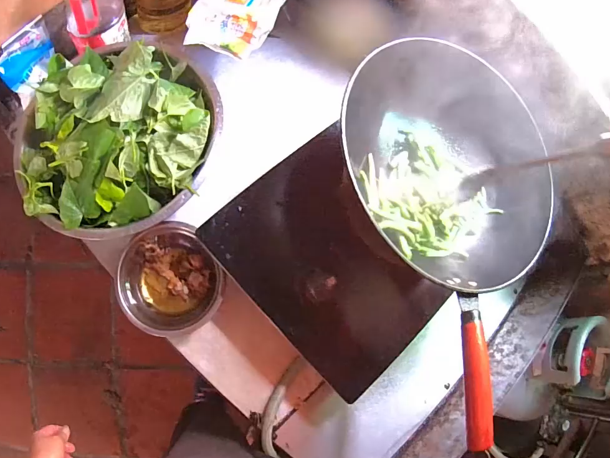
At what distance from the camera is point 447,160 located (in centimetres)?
53.0

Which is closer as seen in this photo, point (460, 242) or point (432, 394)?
point (460, 242)

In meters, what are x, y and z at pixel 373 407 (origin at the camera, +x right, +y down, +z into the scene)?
(0.124, 0.315, 0.621)

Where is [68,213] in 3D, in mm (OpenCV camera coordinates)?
(-335, -31, 470)

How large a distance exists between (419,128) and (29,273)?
53.00 inches

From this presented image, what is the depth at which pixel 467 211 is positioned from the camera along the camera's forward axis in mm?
523

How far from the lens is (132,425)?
1089mm

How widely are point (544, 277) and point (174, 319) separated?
73.6 centimetres

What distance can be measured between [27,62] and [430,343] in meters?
0.938

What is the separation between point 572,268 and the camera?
681 millimetres

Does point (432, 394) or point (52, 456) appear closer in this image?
point (52, 456)

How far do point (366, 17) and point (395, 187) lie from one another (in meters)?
0.372

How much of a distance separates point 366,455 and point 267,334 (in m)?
0.294

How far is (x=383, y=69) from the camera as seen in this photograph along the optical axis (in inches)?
23.08

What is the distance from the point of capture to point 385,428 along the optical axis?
0.617 m

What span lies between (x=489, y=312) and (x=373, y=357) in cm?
37.6

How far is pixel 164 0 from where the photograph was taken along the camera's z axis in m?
0.602

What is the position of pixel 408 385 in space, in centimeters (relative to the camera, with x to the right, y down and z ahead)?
(19.6, 28.7, 65.4)

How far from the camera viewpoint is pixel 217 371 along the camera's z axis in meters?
0.566

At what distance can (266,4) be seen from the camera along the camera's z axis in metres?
0.558
